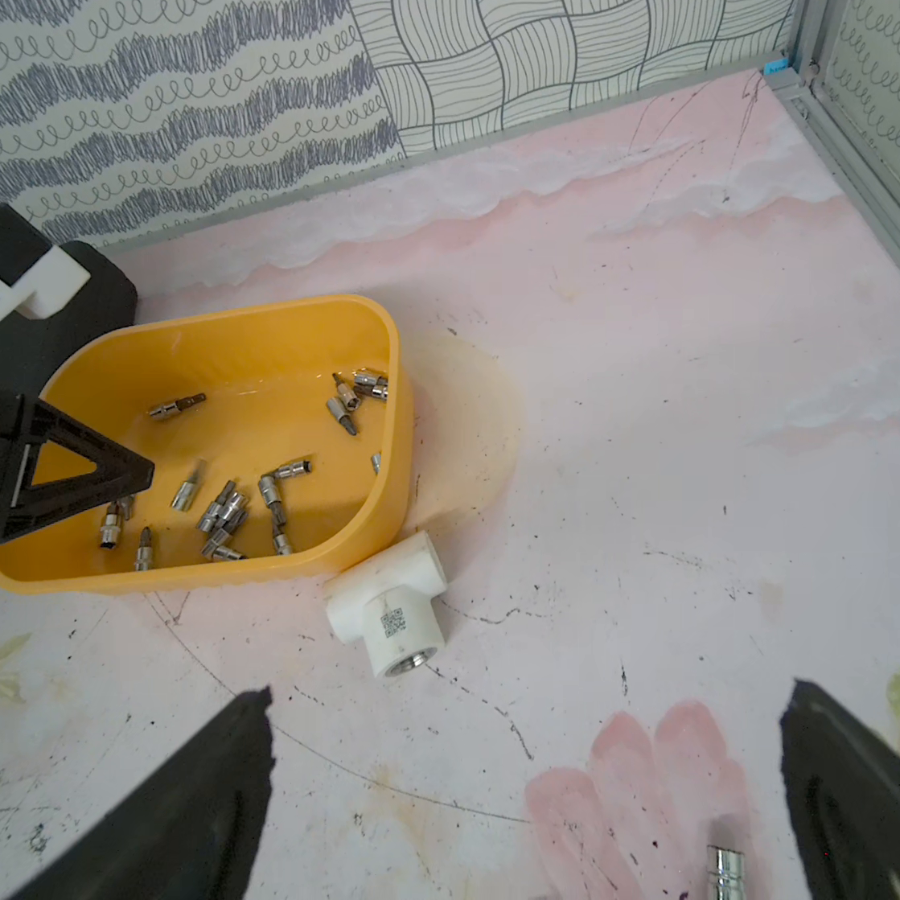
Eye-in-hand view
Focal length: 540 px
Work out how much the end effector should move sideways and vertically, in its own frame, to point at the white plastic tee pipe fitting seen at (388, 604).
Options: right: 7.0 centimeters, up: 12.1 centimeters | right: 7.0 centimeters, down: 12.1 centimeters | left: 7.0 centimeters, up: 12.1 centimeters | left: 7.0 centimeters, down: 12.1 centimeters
left: 7.0 centimeters, down: 12.1 centimeters

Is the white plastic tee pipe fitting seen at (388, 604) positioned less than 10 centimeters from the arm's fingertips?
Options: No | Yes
No

